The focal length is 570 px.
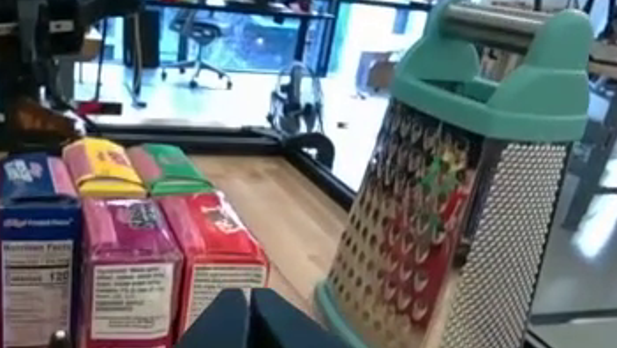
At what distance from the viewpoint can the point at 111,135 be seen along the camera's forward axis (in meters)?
0.745

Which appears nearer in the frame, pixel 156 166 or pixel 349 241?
pixel 156 166

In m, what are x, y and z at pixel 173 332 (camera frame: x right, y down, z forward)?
(-0.065, 0.077, 0.267)

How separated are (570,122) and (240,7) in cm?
373.4

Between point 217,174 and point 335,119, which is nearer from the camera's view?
point 217,174

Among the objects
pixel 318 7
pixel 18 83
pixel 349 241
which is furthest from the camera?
pixel 318 7

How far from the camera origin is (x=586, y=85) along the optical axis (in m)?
0.355

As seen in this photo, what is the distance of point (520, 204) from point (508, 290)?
0.198ft

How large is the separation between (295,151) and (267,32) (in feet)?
11.470

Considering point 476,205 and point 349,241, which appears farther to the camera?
point 349,241

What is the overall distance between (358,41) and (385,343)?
4.199 m

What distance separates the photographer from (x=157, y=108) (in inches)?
138.76

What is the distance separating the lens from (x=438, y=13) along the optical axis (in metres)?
0.425

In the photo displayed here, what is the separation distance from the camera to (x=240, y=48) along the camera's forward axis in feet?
13.625

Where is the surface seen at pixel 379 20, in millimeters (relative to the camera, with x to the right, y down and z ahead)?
(491, -1108, 4447)

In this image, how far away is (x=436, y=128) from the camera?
382 mm

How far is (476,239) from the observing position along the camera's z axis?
36.9 centimetres

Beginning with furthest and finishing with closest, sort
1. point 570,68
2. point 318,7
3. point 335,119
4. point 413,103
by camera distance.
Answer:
point 318,7, point 335,119, point 413,103, point 570,68

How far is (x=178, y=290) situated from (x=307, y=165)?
1.757ft

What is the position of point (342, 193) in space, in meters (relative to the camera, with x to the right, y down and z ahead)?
(0.038, 0.024, 0.707)

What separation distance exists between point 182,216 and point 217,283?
4.4 cm

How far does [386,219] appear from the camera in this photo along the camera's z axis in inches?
16.37

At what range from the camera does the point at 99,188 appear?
0.311 metres
